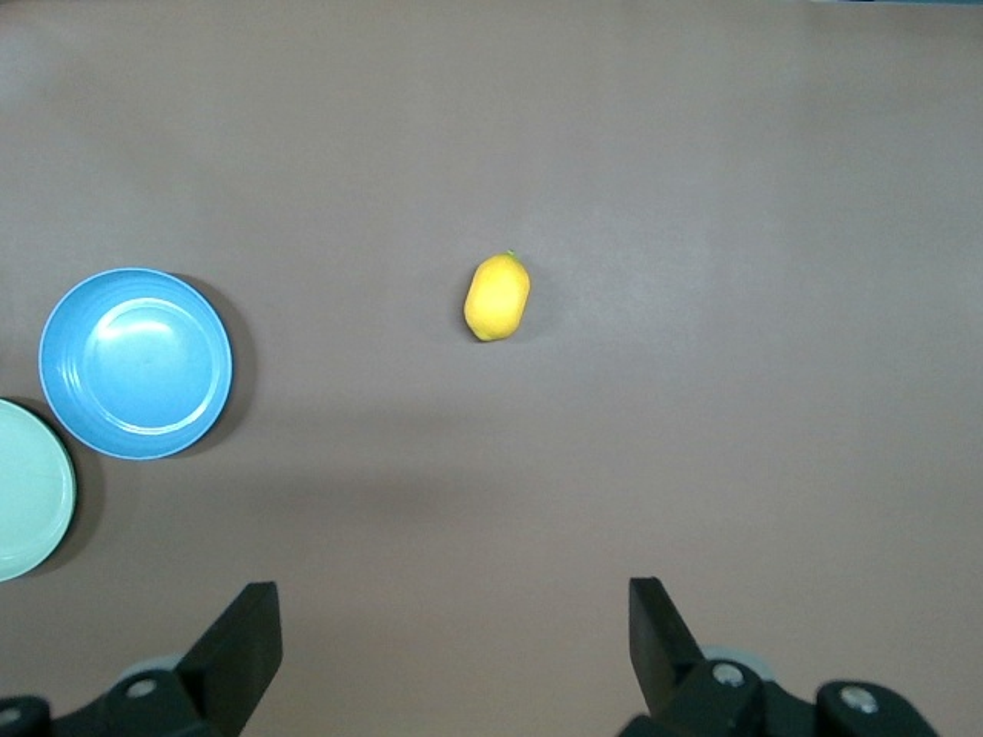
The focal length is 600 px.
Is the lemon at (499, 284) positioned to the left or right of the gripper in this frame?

Right.

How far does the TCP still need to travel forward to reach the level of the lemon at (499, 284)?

0.408 m.

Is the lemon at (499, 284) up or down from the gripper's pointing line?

Up.

